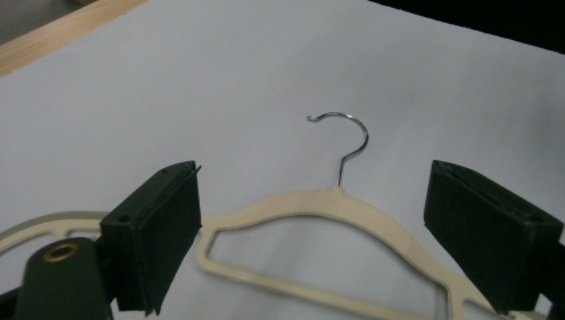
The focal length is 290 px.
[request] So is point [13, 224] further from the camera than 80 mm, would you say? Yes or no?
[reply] Yes
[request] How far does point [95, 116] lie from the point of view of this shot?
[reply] 244 mm
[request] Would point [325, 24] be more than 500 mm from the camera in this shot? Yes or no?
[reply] No
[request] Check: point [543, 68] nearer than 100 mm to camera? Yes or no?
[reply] No
